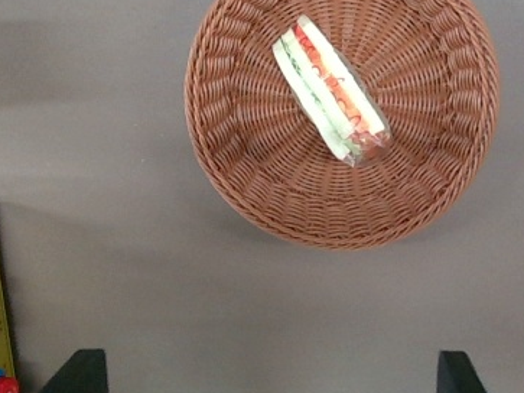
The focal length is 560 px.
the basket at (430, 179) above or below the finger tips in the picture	above
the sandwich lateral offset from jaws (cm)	right 2.4
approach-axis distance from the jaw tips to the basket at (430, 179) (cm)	40.2
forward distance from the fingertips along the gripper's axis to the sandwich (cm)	33.5
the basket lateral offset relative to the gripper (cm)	right 12.7
